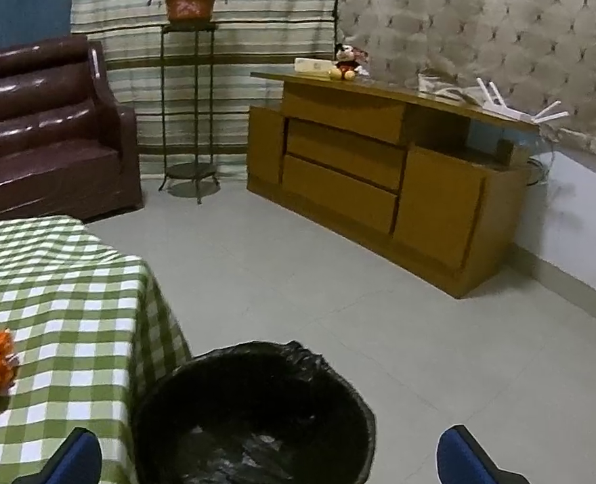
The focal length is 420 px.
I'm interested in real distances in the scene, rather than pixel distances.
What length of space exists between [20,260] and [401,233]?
4.450 ft

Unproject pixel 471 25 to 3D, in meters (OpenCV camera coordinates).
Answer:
(0.745, -0.964, 1.527)

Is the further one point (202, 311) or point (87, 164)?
point (87, 164)

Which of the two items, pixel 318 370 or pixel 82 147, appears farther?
pixel 82 147

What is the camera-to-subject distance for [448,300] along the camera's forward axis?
4.672 ft

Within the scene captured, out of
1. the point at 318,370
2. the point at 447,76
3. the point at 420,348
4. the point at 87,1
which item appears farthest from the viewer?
the point at 87,1

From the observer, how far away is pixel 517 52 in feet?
4.643

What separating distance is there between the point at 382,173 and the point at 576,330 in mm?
962

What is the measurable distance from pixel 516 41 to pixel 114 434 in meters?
1.833

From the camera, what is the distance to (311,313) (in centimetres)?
129.4

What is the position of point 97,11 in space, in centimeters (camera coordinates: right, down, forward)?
(-110.8, -141.2, 198.0)

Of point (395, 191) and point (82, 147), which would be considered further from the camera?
point (82, 147)

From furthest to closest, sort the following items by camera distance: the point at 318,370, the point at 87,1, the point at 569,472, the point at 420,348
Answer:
the point at 87,1
the point at 420,348
the point at 569,472
the point at 318,370

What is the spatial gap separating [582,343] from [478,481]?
1.581 meters

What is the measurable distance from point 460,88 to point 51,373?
6.002 ft

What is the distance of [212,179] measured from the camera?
2.281m

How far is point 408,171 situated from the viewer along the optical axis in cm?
144.8

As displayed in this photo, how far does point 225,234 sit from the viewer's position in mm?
1760

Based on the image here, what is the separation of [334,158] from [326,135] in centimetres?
10.3

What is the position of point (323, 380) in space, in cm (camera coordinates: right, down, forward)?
(2.6, 13.4, 39.3)

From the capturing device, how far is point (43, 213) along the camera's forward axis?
1625 mm

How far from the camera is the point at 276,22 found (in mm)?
2124

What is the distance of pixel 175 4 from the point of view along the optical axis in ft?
5.576
